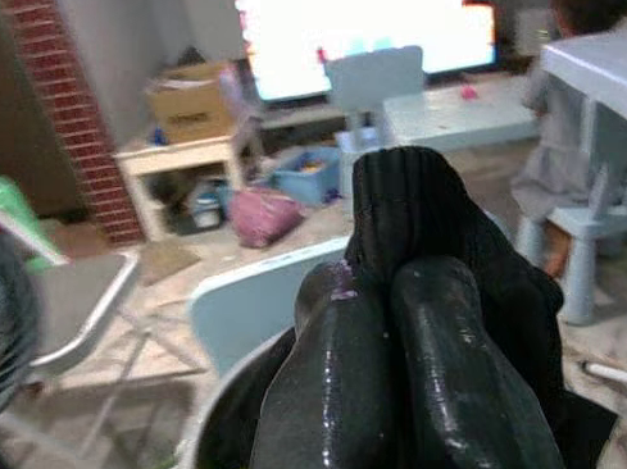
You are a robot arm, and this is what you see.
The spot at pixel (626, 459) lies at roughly 94.3 centimetres from the camera.
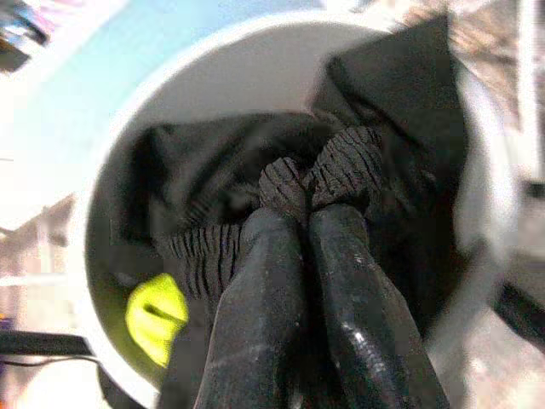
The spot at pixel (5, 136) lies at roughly 31.2 centimetres from the camera.
